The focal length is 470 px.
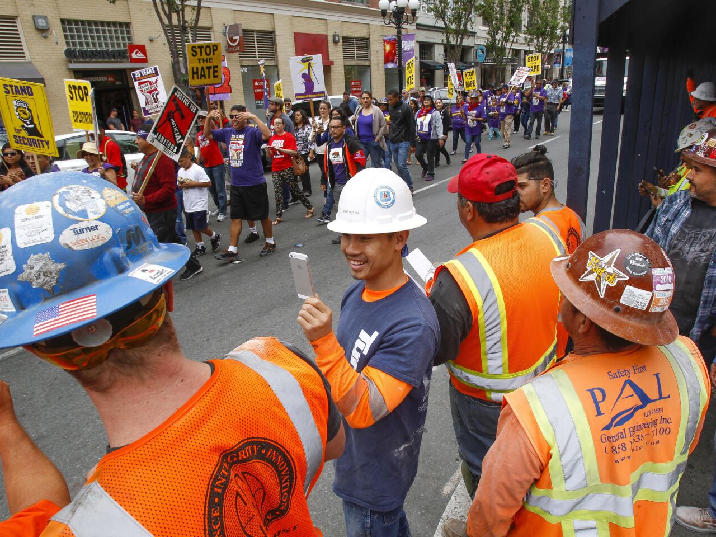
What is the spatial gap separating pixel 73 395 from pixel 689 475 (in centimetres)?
458

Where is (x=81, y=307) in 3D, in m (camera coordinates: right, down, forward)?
(-0.55, 0.08, 0.96)

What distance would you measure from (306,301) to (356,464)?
29.5 inches

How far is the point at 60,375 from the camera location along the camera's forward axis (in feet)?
14.6

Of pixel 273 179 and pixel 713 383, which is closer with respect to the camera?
pixel 713 383

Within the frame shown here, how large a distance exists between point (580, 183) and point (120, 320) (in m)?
3.12

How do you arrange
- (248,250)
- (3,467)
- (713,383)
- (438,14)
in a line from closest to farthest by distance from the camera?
(3,467) → (713,383) → (248,250) → (438,14)

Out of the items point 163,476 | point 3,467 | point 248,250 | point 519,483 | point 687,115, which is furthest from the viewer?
point 248,250

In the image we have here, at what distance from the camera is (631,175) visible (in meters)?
4.61

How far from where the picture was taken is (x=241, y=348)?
4.25 feet

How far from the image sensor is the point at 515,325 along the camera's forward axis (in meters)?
2.02

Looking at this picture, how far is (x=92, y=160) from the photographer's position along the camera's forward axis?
6.95 meters

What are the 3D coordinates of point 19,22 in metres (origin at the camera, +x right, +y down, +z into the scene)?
(-11.08, -8.07, 15.96)

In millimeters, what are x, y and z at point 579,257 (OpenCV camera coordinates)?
(706, -37, 1487)

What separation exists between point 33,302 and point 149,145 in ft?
19.1

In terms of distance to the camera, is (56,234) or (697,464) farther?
(697,464)

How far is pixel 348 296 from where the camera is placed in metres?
2.13

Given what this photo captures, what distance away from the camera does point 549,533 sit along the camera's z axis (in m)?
1.36

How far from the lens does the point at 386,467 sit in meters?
1.84

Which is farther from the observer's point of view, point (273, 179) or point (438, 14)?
point (438, 14)

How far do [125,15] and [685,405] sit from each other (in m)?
21.9

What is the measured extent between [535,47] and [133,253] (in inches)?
1837

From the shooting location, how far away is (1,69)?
15.4 meters
